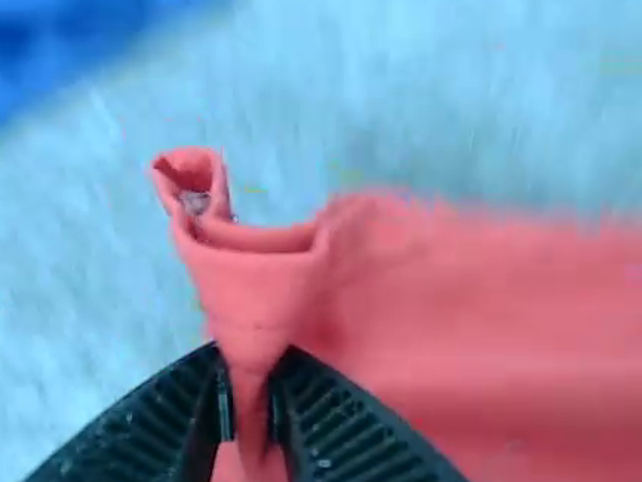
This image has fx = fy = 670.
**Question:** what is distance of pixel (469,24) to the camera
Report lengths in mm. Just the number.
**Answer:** 267

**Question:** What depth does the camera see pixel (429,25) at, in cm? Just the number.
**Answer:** 26.5

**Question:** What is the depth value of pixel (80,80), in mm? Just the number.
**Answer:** 251

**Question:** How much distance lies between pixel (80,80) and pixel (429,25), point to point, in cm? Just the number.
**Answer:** 13.6

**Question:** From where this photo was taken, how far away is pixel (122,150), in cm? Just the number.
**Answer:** 25.4

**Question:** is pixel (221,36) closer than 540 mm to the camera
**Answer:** yes

